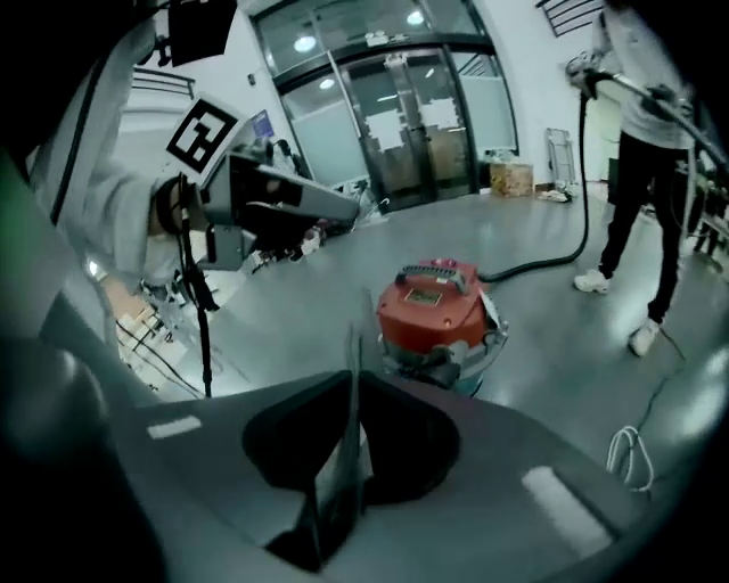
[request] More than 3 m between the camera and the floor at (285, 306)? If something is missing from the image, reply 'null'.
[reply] No
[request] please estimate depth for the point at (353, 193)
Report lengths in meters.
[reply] 2.64 m
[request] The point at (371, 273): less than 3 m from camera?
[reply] Yes
